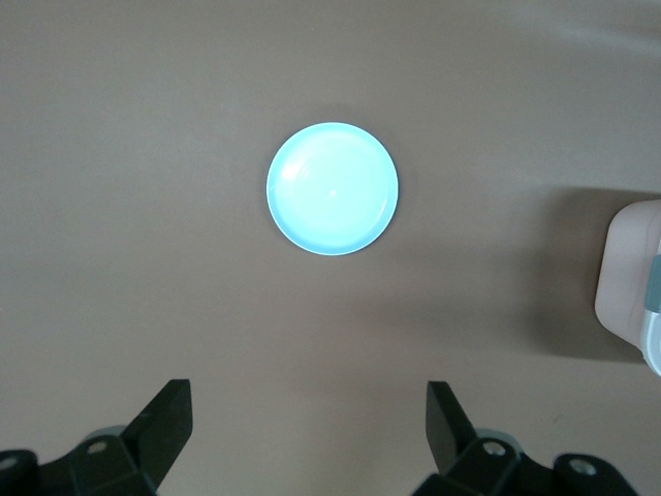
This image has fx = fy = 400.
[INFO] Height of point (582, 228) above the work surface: 0.0 centimeters
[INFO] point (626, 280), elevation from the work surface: 7.9 centimeters
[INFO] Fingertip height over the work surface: 43.6 centimeters
